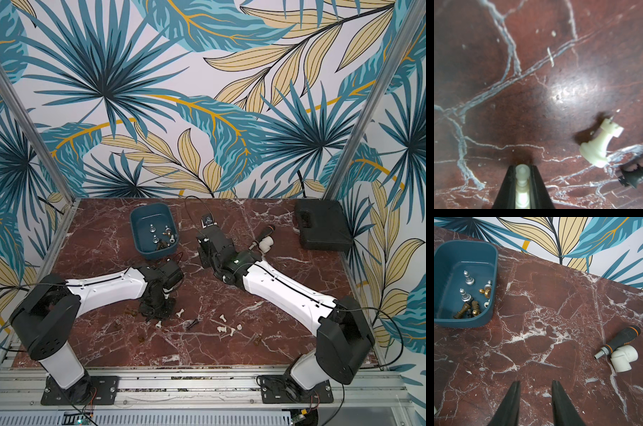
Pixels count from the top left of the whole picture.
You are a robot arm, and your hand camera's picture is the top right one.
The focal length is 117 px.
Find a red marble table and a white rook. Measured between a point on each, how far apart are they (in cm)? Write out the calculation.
Red marble table: at (463, 54), depth ≈ 5.9 cm
White rook: at (599, 145), depth ≈ 7.7 cm
Difference across the image ≈ 9.4 cm
Depth difference = 7.7 - 5.9 = 1.8 cm
Distance = sqrt(difference across the image^2 + depth difference^2) = sqrt(9.4^2 + 1.8^2) = 9.6 cm
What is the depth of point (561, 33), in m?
0.056
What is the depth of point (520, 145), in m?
0.089
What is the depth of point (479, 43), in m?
0.057
